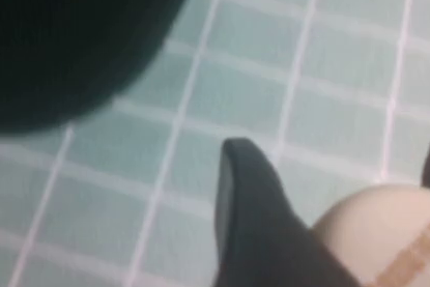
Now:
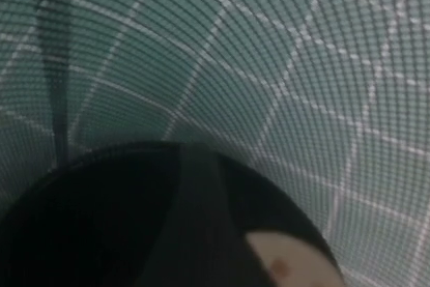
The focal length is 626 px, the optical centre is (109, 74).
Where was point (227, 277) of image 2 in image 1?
on the gripper
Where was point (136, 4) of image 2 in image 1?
out of view
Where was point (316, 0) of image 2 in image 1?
out of view
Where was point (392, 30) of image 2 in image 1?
out of view
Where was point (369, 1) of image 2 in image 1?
out of view
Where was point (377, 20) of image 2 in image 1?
out of view
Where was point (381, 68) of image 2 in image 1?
out of view
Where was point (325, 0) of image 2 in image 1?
out of view
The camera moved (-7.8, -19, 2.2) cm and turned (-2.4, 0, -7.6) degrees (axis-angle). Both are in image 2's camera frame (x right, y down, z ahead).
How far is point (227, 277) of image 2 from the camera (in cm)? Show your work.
In image 1: it moves with the camera, so can't triangulate
Estimated depth ≈ 6.7 cm
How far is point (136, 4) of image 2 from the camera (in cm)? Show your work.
In image 1: out of view, so can't triangulate
Estimated depth ≈ 37.9 cm
